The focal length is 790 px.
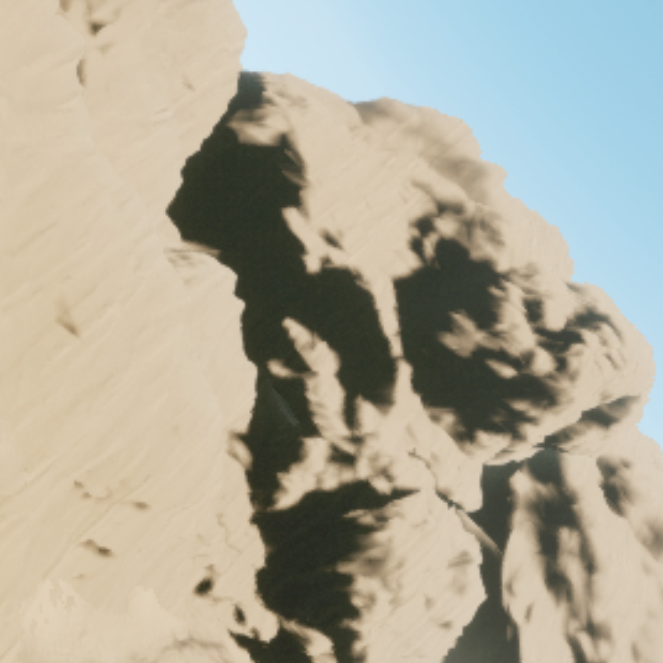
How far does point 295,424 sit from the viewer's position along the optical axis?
64.8 meters

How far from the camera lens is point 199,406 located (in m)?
38.8

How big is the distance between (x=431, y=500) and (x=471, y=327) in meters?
13.1

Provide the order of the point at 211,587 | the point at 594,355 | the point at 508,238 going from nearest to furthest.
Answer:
the point at 211,587 < the point at 594,355 < the point at 508,238

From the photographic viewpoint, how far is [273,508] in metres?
53.6

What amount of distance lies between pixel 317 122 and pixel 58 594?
40.6 metres

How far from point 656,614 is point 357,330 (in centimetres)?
4037

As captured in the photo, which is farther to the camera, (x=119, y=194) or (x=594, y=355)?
(x=594, y=355)

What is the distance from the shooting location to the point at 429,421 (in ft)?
198

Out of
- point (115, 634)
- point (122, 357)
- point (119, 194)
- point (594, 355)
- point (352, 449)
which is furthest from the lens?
point (594, 355)

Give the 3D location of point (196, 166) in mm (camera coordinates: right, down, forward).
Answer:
(-10492, -12789, 59404)

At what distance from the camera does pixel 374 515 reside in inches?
2147

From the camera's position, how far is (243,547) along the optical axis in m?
52.6

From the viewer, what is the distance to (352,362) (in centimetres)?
5954

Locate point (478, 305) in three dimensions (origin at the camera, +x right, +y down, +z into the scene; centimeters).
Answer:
(1114, -225, 6258)

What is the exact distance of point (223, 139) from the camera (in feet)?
195

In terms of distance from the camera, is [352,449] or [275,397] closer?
[352,449]

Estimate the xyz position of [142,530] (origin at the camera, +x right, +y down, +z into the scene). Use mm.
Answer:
(-8980, 9205, 37216)

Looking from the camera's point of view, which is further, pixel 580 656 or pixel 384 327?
pixel 580 656

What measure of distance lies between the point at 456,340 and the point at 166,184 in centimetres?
2712

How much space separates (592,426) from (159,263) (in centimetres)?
4551

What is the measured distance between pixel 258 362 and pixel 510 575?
99.2 feet

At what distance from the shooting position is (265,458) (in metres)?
55.1
